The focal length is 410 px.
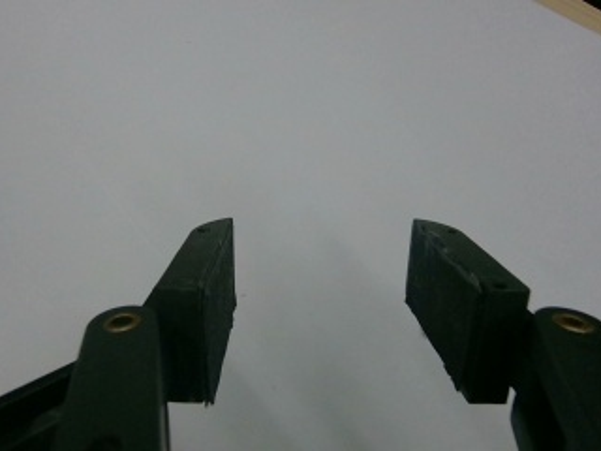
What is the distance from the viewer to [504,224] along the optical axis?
226 millimetres

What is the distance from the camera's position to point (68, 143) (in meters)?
0.219

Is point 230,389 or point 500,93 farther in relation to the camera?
point 500,93

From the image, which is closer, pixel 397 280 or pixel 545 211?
pixel 397 280

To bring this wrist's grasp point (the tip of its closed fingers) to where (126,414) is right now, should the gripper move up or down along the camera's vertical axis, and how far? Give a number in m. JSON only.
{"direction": "down", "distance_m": 0.017}

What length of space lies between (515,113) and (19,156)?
30.4 centimetres

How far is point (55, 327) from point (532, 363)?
0.569ft

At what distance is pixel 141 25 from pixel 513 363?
0.305 m

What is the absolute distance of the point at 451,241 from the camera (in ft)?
0.296

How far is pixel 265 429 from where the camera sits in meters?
0.157

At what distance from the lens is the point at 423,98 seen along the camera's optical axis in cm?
27.5

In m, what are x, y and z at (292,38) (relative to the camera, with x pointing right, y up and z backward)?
(-0.006, 0.135, -0.294)

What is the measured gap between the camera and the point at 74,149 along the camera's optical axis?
0.217m

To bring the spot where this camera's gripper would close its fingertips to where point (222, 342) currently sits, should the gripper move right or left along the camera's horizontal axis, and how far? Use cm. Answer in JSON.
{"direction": "left", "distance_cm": 2.2}

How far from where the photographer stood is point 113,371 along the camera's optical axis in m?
0.057

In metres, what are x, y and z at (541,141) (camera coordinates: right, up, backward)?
(0.155, 0.054, -0.266)

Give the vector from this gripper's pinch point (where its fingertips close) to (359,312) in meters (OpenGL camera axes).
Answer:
(0.021, -0.033, -0.075)

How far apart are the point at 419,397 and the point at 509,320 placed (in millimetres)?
113

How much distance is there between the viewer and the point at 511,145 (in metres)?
0.260

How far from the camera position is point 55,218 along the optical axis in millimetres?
194

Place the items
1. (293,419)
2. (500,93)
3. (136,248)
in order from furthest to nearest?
1. (500,93)
2. (136,248)
3. (293,419)

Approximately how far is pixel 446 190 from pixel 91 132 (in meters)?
0.203

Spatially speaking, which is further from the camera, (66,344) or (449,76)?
(449,76)

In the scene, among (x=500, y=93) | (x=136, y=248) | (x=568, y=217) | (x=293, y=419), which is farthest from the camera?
(x=500, y=93)

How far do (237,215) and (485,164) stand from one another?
0.153 metres

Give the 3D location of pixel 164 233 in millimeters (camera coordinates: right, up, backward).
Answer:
(-66, -4, -197)

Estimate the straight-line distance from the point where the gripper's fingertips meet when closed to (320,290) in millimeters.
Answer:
82
